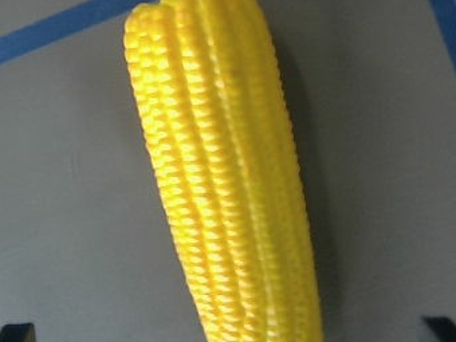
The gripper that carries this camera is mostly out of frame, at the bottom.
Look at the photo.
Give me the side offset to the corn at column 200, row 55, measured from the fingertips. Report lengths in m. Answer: 0.003 left
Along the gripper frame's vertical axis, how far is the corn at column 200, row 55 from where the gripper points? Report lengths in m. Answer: 0.071 up
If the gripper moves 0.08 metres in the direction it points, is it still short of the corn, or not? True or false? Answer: false
